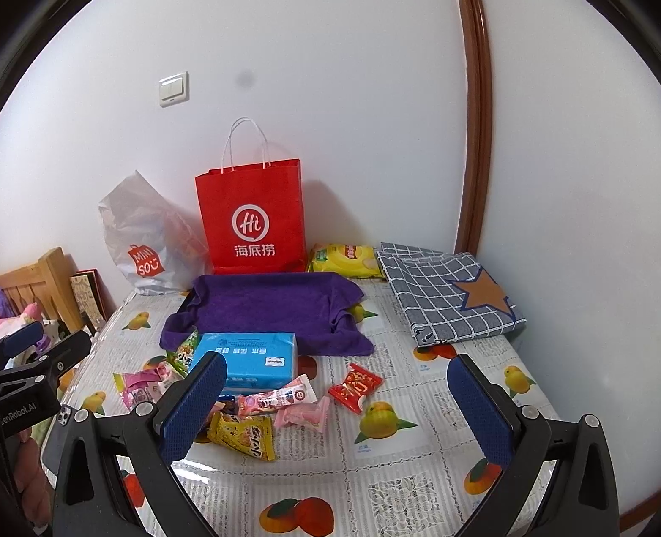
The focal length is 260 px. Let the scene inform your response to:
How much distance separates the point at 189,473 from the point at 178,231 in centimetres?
50.0

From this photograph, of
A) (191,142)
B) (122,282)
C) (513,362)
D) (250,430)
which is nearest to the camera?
(250,430)

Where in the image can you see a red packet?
(356, 387)

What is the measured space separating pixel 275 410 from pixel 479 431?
0.296 m

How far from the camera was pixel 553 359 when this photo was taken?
0.349 meters

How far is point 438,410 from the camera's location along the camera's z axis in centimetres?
30.4

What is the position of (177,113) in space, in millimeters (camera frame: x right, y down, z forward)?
(-398, -407, 500)

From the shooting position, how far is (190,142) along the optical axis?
544 millimetres

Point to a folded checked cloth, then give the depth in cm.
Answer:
(451,297), 51.3 cm

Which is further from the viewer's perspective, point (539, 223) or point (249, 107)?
point (249, 107)

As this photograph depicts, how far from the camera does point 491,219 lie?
23.33 inches

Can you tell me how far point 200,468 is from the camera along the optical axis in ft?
0.726

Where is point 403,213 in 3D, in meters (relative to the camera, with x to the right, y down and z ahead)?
(0.199, -0.153, 0.683)

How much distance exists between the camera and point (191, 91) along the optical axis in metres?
0.478

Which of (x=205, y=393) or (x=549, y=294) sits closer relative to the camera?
(x=205, y=393)

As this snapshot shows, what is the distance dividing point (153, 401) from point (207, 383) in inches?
12.23

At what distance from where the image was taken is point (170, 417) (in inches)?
2.37

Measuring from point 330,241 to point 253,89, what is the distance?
17.94 inches

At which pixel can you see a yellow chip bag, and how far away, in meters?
[344,258], 0.620 meters

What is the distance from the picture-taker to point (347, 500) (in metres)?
0.204
